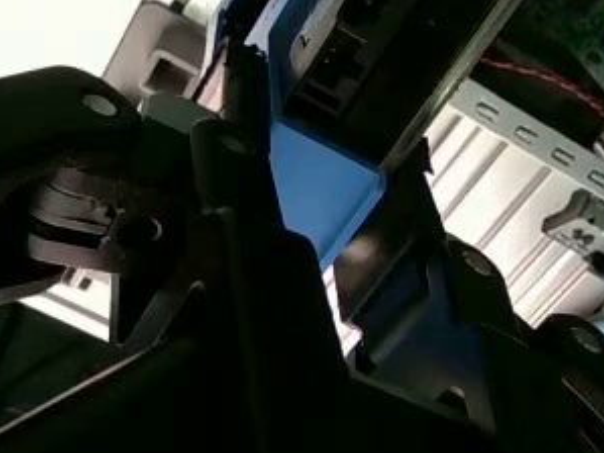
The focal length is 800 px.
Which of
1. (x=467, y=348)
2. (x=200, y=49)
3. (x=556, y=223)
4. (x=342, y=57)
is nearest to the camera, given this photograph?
(x=467, y=348)

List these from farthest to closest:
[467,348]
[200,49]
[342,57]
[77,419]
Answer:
[200,49] → [342,57] → [467,348] → [77,419]

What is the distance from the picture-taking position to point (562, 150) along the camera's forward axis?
369 millimetres

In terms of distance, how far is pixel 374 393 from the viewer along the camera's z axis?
8.8 cm

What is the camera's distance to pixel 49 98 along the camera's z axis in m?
0.101

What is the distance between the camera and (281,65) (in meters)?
0.148

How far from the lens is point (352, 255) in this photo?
0.463 ft

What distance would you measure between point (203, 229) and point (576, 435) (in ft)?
0.162

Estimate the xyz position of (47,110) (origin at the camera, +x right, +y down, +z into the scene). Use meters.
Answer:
(-0.032, -0.015, 0.099)

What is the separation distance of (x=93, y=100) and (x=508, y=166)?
49.6 centimetres

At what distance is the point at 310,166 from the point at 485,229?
1.593ft

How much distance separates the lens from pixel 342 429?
0.076m

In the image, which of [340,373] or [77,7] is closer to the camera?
[340,373]

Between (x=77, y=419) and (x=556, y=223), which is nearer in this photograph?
(x=77, y=419)

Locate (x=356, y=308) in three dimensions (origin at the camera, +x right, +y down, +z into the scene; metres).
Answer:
(0.009, 0.013, 0.133)

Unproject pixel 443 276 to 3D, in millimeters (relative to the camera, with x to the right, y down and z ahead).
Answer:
(21, 7, 119)

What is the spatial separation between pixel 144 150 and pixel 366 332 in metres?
0.047

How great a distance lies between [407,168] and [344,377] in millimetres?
68

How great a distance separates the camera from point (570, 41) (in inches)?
19.73

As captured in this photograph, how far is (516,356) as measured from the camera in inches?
3.99

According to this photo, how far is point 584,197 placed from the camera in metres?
0.434

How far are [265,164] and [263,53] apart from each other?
5.0 centimetres

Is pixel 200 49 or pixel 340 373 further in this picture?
pixel 200 49
